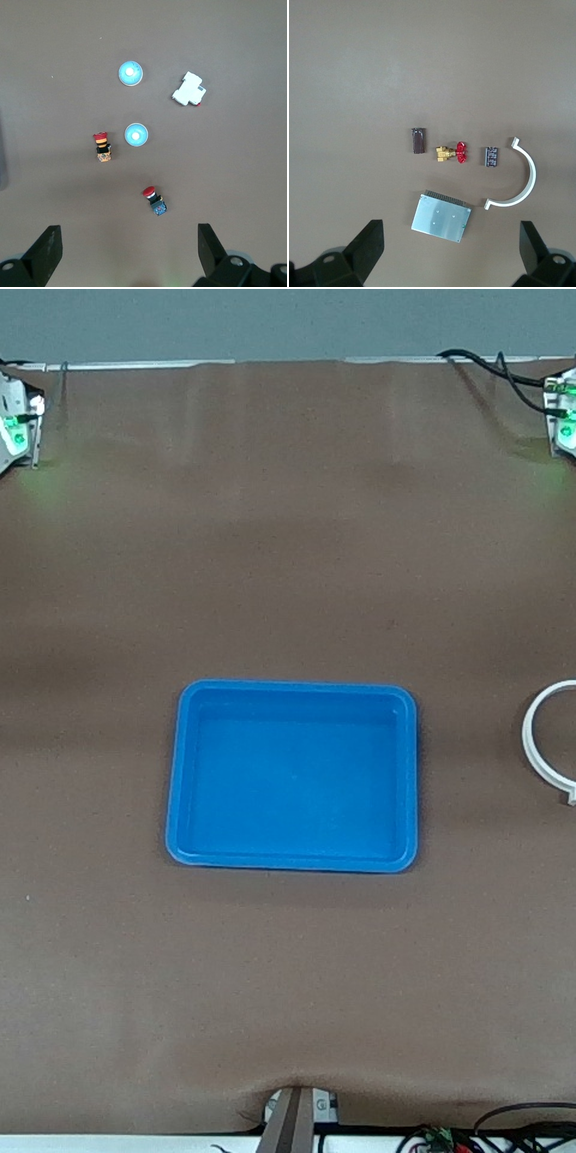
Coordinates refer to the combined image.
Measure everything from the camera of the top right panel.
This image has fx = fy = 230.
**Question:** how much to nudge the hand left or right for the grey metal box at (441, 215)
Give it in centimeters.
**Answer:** 5.3 cm to the left.

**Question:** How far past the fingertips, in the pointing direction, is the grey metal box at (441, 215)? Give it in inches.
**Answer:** 15.9 in.

